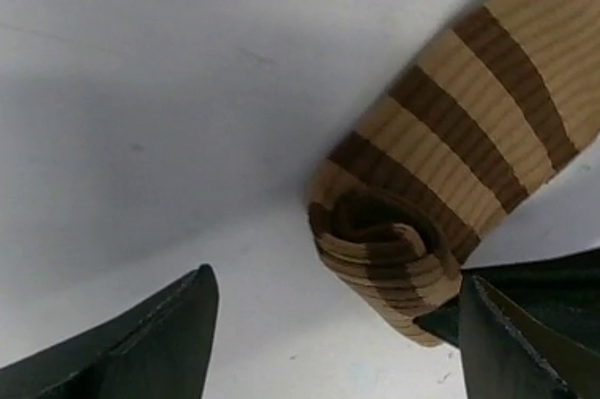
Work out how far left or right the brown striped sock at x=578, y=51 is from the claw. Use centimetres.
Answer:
7.3 centimetres to the right to line up with the brown striped sock at x=578, y=51.
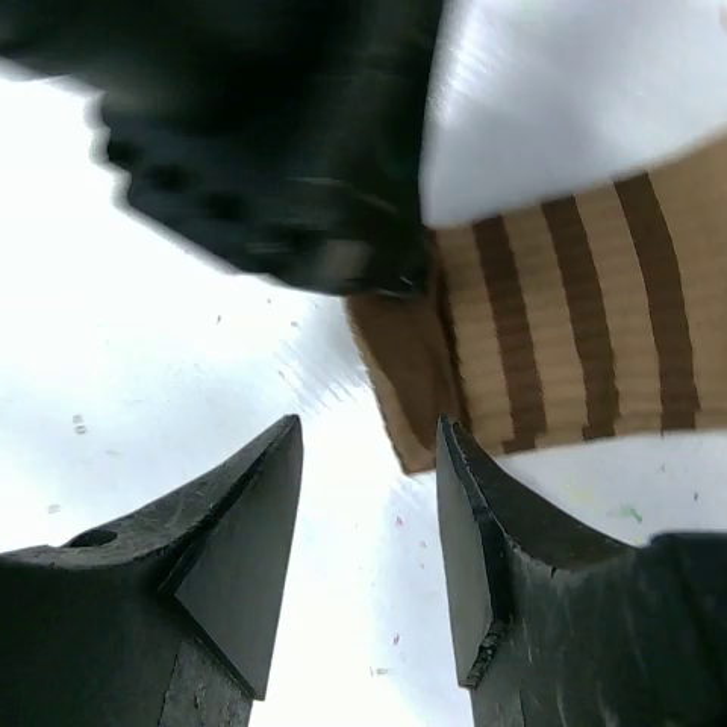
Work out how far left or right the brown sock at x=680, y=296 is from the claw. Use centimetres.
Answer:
9.7 centimetres to the right to line up with the brown sock at x=680, y=296.
